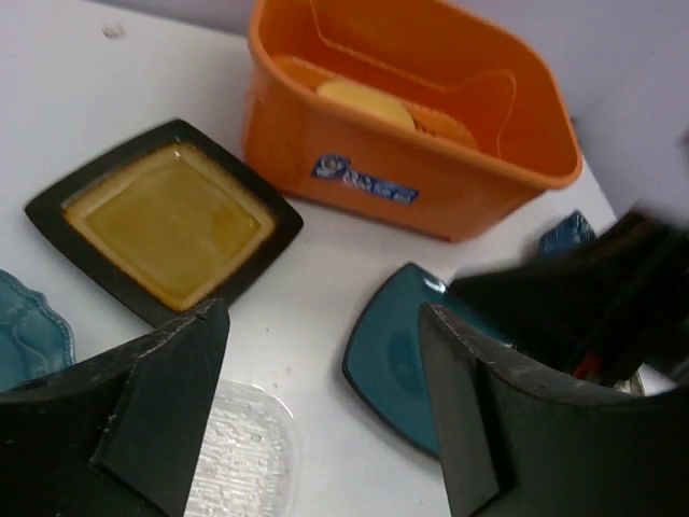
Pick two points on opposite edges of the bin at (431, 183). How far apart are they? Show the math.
Physical span ≈ 37.7 cm
Edges: (245, 109), (573, 128)
Apparent span = √((573 - 245)² + (128 - 109)²) = 329 px
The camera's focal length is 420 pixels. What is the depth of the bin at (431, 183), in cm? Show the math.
Distance from the camera = focal length · physical span / apparent span = 420 · 37.7 / 329 = 48.1 cm
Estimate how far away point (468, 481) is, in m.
0.095
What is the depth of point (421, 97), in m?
0.647
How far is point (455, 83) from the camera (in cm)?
62.7
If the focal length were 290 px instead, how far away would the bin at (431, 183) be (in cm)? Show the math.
Distance from the camera = focal length · physical span / apparent span = 290 · 37.7 / 329 = 33.2 cm
